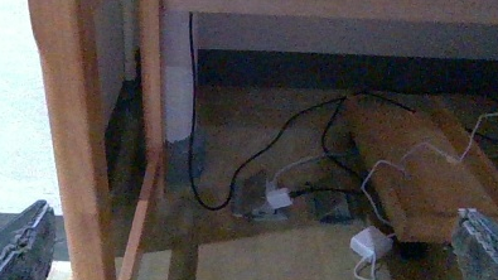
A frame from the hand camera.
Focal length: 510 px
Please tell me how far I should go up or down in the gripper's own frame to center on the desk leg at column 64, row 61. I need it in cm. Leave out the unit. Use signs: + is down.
8.7

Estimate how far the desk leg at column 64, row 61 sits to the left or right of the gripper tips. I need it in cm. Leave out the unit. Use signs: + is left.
12.0

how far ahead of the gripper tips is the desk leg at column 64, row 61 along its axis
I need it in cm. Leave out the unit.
28.3

